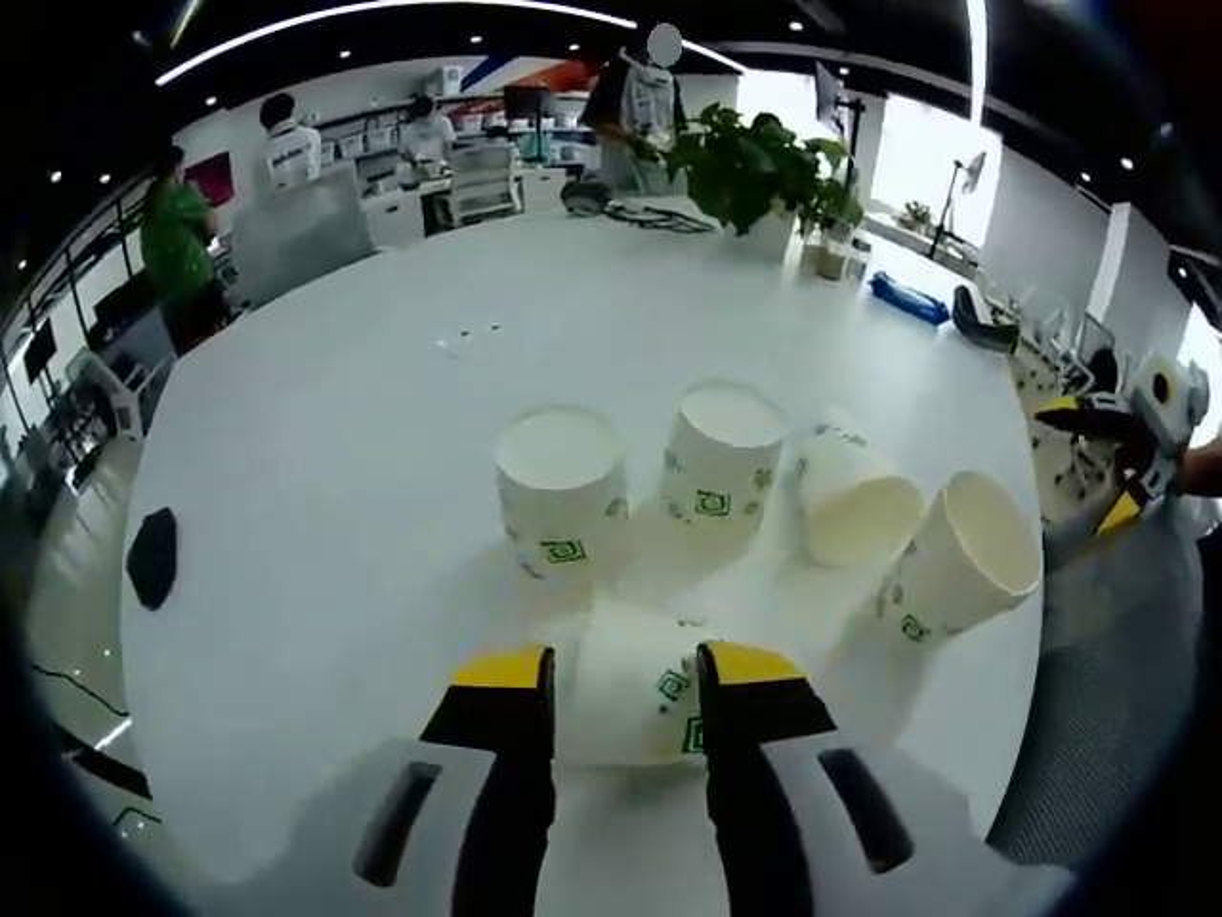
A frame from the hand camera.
The white paper cup at (728, 434) is roughly 0.051 m across.
Between the potted plant at (760, 180) and the white paper cup at (728, 434), the one closer to the camera is the white paper cup.
In the real world, the longest dimension of the white paper cup at (728, 434) is about 0.074 m.
